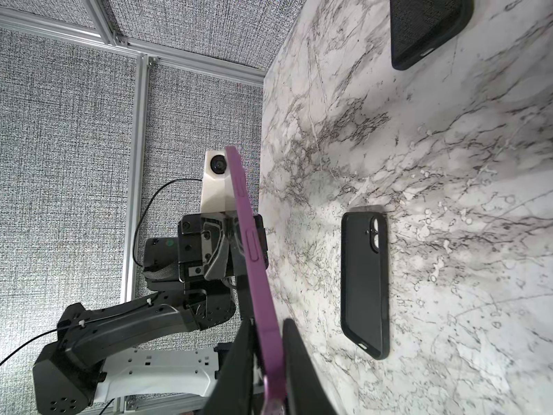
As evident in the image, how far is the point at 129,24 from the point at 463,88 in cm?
80.7

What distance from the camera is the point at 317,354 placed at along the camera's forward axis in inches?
15.33

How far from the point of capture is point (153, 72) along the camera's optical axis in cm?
73.0

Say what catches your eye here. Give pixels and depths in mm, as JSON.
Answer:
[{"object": "phone case", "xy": [366, 284], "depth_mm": 287}]

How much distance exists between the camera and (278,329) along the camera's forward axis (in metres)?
0.082

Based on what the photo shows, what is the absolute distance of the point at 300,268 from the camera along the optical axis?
459 millimetres

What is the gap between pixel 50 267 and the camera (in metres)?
0.642

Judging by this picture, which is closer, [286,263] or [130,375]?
[130,375]

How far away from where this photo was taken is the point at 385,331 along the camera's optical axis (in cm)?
25.4

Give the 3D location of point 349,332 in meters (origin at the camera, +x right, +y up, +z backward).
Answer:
(0.095, -0.152, -0.311)

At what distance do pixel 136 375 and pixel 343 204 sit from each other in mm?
427

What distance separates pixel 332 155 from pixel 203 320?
0.315 m

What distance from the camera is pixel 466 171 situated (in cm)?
18.7

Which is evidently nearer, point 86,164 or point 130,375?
point 130,375

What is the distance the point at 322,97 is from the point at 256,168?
46.2 centimetres

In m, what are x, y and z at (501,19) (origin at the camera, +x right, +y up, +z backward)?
(0.162, 0.127, -0.168)

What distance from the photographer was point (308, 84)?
0.459 m

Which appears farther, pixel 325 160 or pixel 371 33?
pixel 325 160
